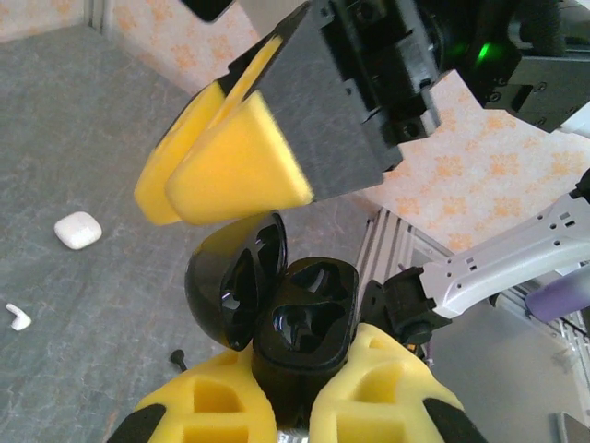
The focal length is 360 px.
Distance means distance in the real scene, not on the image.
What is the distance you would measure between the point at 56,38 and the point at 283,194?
30.76 inches

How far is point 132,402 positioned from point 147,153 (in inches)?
14.84

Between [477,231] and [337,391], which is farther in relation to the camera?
[477,231]

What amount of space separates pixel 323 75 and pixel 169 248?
1.463 feet

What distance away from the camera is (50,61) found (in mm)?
619

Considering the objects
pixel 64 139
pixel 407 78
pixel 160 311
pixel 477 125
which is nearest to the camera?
pixel 407 78

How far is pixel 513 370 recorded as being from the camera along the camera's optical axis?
2.170 feet

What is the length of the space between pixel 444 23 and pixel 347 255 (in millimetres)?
511

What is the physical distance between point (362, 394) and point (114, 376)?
399 mm

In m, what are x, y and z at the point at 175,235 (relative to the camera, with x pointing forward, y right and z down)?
(0.524, -0.166, 0.019)

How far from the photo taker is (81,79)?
627 mm

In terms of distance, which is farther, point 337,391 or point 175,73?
point 175,73

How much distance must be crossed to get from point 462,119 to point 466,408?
1.570ft

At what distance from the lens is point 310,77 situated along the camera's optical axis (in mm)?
104

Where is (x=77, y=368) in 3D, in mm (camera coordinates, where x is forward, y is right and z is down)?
(375, -222, 153)

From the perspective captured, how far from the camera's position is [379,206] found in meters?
0.803

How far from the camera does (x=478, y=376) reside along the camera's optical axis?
2.019 ft

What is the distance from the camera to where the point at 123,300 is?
43.7 cm

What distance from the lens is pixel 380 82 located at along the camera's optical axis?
0.423 ft

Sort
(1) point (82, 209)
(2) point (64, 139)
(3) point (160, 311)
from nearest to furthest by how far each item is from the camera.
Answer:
1. (3) point (160, 311)
2. (1) point (82, 209)
3. (2) point (64, 139)

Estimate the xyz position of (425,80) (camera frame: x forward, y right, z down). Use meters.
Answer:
(0.128, 0.048, -0.050)

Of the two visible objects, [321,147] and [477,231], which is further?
[477,231]

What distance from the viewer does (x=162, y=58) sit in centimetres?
77.2
